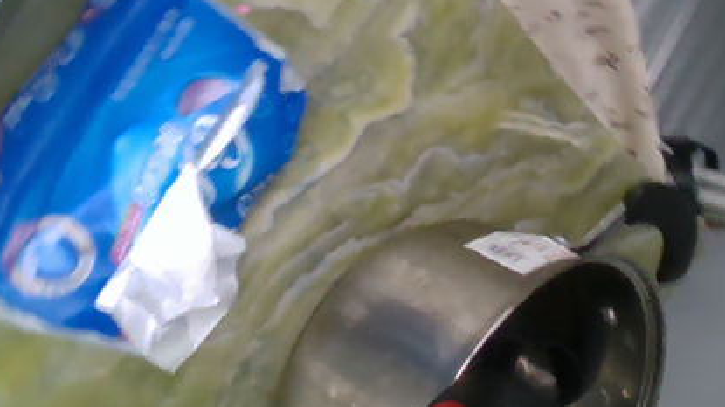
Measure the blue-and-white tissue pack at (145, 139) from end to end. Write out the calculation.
True span ≈ 14.0 cm
Edge pixels: (56, 332), (210, 1)
Span in pixels = sqrt((210 - 56)^2 + (332 - 1)^2) = 365 px
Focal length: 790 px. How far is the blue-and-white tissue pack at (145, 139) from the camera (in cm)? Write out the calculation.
Distance from the camera = focal length * true span / span in pixels = 790 * 14.0 / 365 = 30.3 cm
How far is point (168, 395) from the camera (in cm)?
39.8
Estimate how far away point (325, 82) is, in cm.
41.2
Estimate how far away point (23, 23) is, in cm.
29.8
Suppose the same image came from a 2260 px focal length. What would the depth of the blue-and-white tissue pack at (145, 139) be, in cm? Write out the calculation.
Distance from the camera = focal length * true span / span in pixels = 2260 * 14.0 / 365 = 86.7 cm
